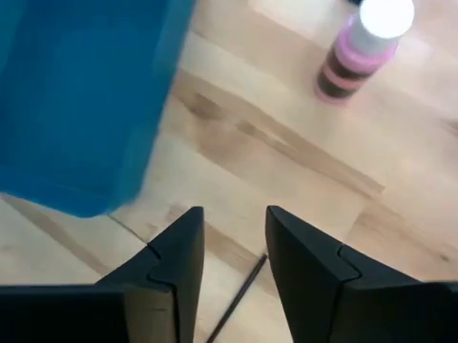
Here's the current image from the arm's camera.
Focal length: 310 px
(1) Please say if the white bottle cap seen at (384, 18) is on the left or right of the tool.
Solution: right
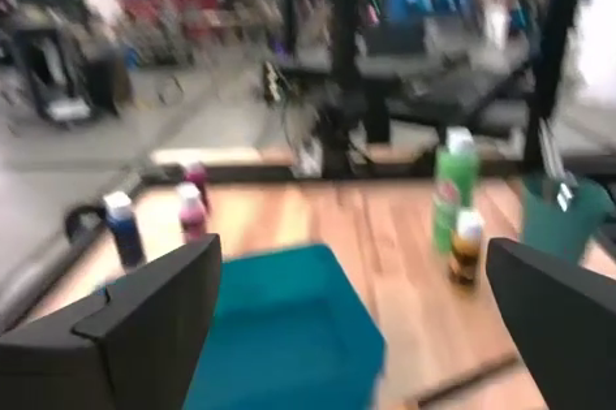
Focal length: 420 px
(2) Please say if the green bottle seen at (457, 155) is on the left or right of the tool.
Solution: right
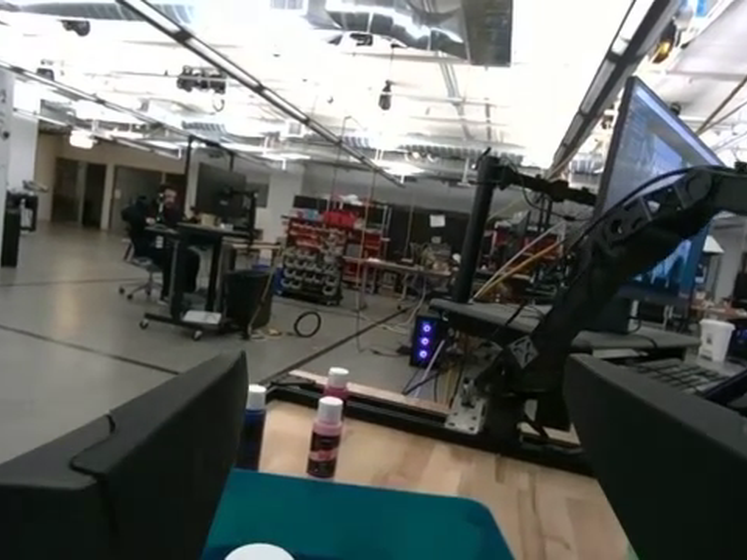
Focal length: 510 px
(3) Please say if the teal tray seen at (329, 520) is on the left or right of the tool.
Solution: left
